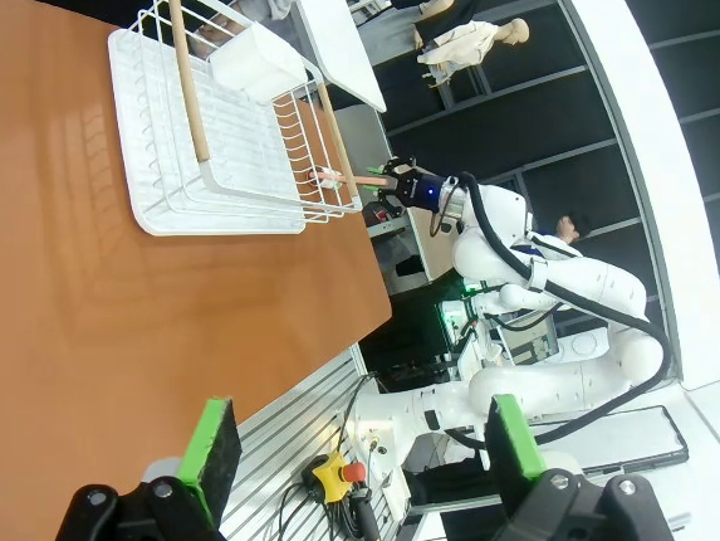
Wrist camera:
From where the picture was taken, point <461, 352> is about 1.91 m away.
From where the picture was taken, point <239, 120> is about 0.76 m away.
From where the picture was taken, point <567, 132> is about 3.63 m away.
From where the picture was taken, point <354, 240> is about 1.12 m away.
From where the picture was taken, point <535, 42> is about 3.47 m away.
From where the picture was taken, point <671, 435> is about 2.49 m away.
